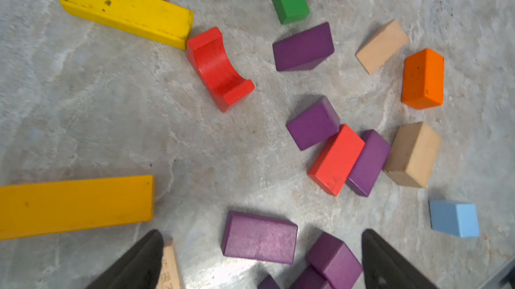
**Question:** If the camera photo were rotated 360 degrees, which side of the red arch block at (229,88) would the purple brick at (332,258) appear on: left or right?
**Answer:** right

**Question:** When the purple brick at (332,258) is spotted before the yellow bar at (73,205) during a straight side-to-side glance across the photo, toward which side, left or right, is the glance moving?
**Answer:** left

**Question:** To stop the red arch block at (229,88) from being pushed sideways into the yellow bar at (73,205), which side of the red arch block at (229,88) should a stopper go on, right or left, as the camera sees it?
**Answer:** left

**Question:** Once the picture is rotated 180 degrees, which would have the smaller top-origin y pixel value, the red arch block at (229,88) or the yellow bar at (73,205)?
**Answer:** the yellow bar

